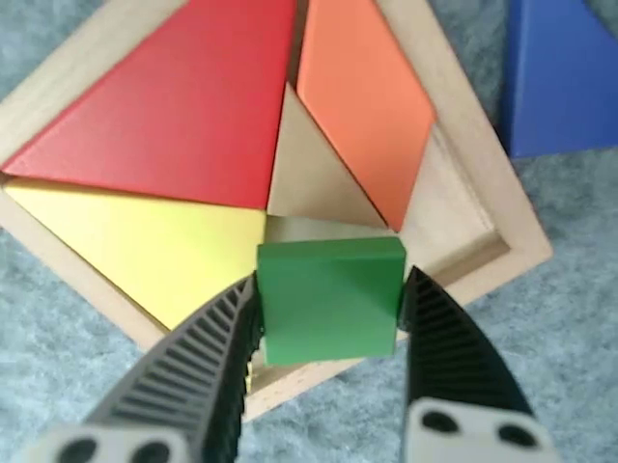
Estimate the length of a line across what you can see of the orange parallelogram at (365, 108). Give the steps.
Real size: about 2.5 cm
Edge pixels: (324, 132), (417, 80)
Apparent size = sqrt((417 - 324)^2 + (132 - 80)^2) = 107 px
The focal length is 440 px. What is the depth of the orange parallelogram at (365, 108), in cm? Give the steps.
Distance = focal length * real size / apparent size = 440 * 2.5 / 107 = 10.3 cm
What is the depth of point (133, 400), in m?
0.08
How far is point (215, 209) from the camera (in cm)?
11.5
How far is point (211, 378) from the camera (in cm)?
8.7
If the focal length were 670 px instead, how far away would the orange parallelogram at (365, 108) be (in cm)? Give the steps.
Distance = focal length * real size / apparent size = 670 * 2.5 / 107 = 15.7 cm
